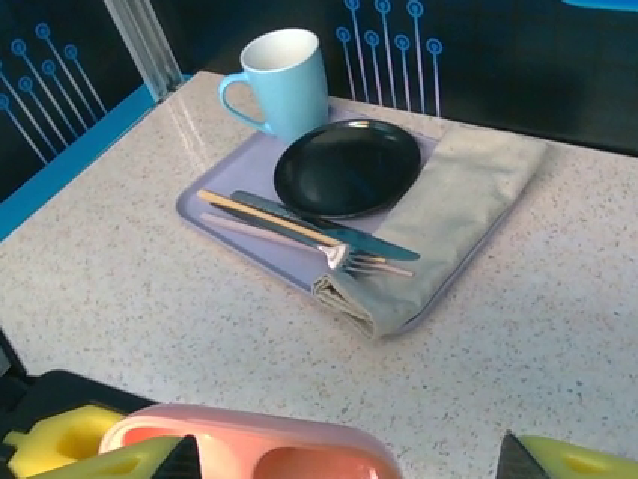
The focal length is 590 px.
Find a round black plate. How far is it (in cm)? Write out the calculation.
Position in the image: (345, 169)
Edges: (274, 181), (420, 156)
Size in the image = √((420 - 274)² + (181 - 156)²) = 148 px
Physical size ≈ 15.0 cm
Distance = focal length · physical size / size in the image = 590 · 15.0 / 148 = 59.8 cm
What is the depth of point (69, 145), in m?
0.783
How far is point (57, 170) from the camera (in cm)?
74.9
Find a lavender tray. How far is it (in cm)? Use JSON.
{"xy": [244, 169], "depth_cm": 65.2}
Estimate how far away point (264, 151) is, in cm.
66.4
